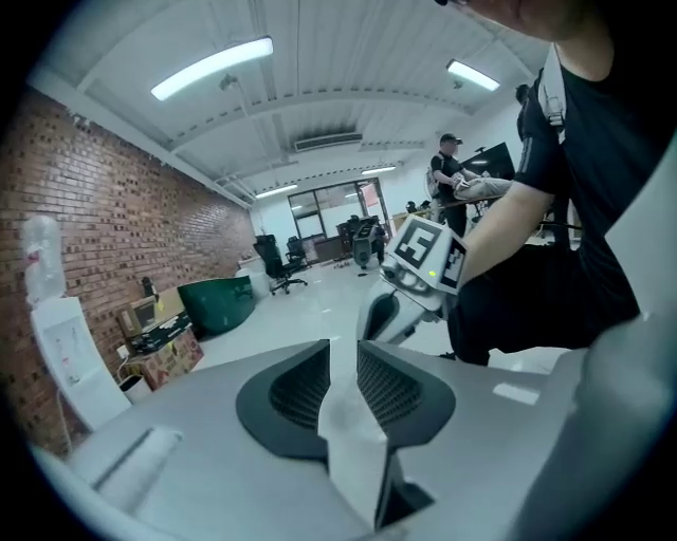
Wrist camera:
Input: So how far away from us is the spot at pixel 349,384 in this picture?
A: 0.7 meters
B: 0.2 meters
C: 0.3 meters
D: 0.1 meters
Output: A
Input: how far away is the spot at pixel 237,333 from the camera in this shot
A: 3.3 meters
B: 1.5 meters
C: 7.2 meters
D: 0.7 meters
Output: B
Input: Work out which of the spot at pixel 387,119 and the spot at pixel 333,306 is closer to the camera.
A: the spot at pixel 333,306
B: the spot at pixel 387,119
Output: A
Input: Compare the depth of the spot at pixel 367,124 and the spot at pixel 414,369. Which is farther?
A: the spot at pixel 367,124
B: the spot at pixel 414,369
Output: A
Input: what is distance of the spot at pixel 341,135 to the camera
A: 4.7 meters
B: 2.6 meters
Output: B
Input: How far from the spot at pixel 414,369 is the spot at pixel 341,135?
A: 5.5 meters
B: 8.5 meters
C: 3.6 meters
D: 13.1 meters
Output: C
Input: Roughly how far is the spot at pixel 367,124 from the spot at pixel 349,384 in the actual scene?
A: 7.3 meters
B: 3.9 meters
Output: B
